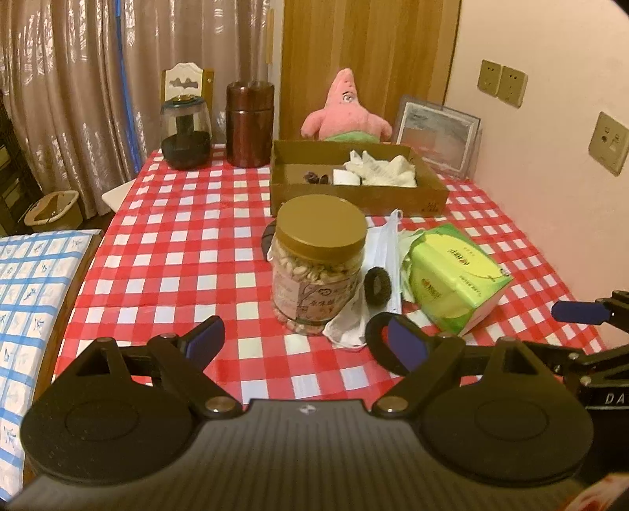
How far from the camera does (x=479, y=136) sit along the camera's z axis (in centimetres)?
64.3

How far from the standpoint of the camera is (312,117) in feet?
2.104

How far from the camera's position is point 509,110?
512mm

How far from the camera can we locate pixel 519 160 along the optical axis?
0.516 metres

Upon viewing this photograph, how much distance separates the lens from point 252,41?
1212mm

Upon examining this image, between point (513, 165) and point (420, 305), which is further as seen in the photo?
point (513, 165)

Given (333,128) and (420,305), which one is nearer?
(420,305)

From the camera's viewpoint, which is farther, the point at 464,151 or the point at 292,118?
the point at 292,118

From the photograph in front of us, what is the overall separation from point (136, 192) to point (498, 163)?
33.13 inches

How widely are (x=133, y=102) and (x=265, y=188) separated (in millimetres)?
1294

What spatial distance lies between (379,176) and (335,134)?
17.1 centimetres

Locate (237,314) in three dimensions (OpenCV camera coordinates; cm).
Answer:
(-8.6, 8.1, 35.2)

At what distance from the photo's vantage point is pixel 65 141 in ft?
4.120

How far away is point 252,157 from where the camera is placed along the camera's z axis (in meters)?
0.639

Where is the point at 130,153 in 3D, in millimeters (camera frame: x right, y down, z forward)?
(-1055, -570, 1458)

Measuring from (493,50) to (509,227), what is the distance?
0.456 m

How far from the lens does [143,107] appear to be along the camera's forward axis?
4.275 feet

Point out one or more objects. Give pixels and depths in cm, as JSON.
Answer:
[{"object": "jar", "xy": [320, 261], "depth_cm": 27.2}]
